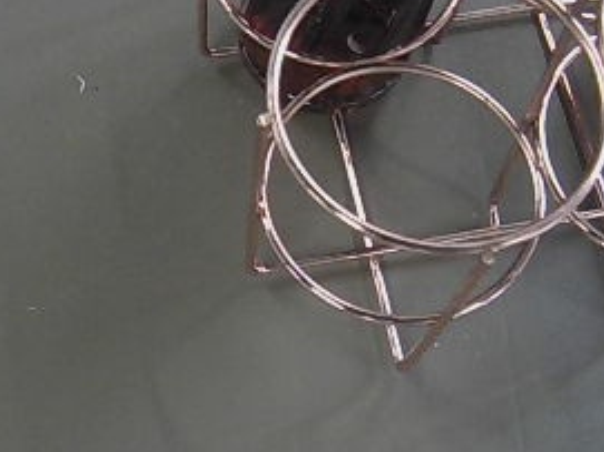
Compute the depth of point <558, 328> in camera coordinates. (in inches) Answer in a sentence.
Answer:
The distance between the lens and point <558, 328> is 14.4in.
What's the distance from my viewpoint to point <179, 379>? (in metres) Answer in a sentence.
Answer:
From where the picture was taken, point <179, 379> is about 0.348m away.
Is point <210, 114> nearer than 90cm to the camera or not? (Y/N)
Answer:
Y
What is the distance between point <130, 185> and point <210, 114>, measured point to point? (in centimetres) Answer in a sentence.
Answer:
The straight-line distance between point <130, 185> and point <210, 114> is 4.1cm.
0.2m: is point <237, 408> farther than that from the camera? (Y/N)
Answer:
Y
